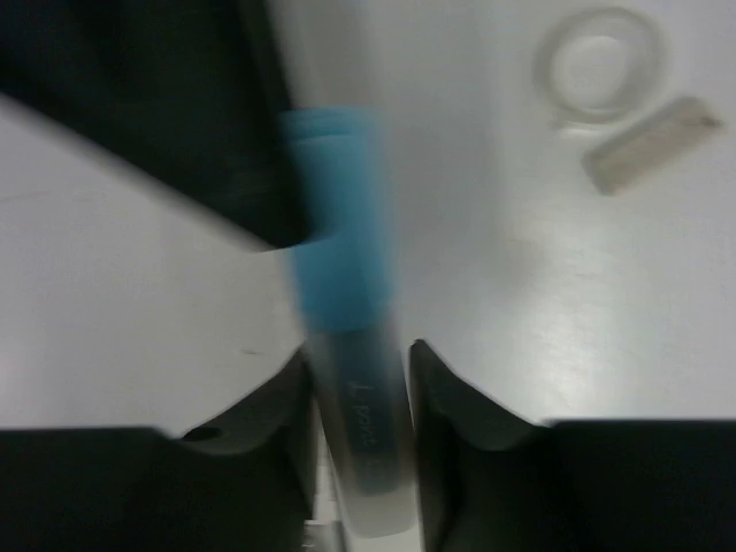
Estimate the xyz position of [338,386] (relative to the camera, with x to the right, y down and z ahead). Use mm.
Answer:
(-8, 25, 104)

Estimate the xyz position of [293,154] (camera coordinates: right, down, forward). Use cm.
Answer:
(-1.3, -2.0, 7.3)

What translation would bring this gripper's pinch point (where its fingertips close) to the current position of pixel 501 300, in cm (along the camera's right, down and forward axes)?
(7.2, -1.1, 9.8)

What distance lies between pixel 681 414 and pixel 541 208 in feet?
0.427

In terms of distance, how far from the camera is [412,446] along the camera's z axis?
0.118 metres

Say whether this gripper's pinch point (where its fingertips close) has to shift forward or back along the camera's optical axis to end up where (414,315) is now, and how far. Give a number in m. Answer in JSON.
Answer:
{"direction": "forward", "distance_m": 0.111}

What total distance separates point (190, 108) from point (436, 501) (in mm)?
84

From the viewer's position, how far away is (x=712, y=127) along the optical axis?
0.202m

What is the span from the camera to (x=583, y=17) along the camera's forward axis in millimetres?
215

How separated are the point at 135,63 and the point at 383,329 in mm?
67

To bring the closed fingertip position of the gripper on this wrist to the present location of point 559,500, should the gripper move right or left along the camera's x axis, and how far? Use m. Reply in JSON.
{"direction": "right", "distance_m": 0.019}

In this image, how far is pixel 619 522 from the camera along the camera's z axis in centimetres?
3.1

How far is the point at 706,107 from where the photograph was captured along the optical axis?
0.664 feet

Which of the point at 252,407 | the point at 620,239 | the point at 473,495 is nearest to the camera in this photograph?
the point at 473,495

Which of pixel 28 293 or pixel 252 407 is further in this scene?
pixel 28 293

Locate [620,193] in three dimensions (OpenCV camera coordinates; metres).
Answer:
(0.123, -0.043, 0.224)

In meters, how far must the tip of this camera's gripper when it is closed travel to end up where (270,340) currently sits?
0.149

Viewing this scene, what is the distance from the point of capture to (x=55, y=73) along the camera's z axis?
6.4 cm

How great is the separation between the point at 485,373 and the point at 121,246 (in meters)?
0.248

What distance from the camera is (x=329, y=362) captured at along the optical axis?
0.102m

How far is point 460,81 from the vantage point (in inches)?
9.21

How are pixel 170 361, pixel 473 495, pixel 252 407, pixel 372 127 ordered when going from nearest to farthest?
pixel 473 495 → pixel 252 407 → pixel 372 127 → pixel 170 361

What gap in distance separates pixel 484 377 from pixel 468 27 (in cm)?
18.7

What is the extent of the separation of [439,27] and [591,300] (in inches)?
6.40

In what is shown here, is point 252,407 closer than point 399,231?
Yes

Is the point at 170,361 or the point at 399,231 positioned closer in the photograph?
the point at 399,231

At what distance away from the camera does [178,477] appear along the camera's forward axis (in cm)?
4.2
